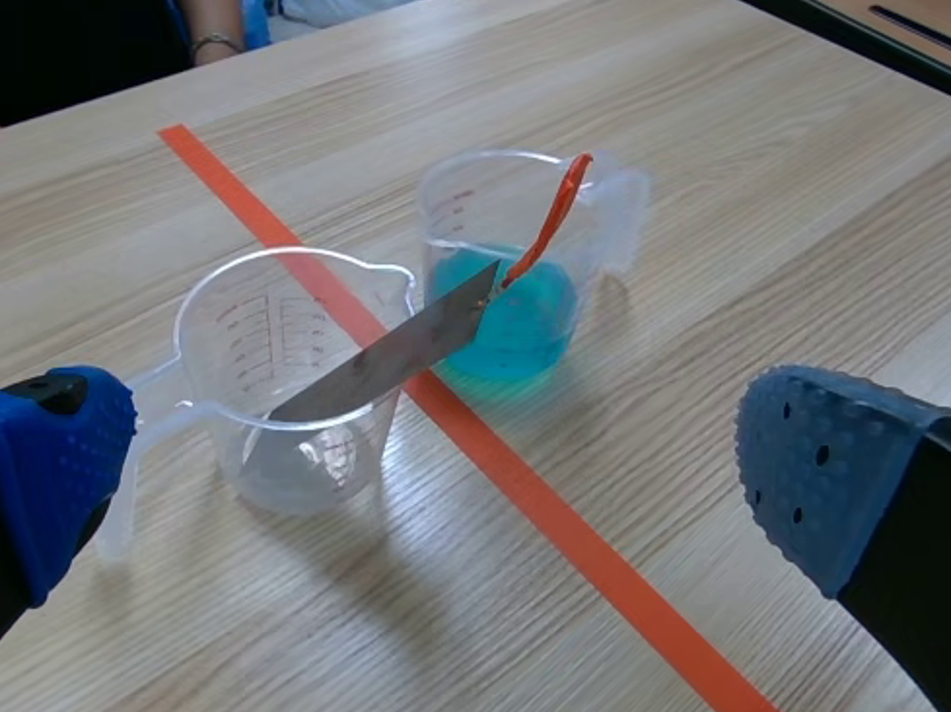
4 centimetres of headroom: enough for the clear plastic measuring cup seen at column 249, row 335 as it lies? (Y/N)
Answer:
N
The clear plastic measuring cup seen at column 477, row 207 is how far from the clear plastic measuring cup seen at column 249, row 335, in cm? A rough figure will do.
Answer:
The clear plastic measuring cup seen at column 249, row 335 and the clear plastic measuring cup seen at column 477, row 207 are 14 centimetres apart.
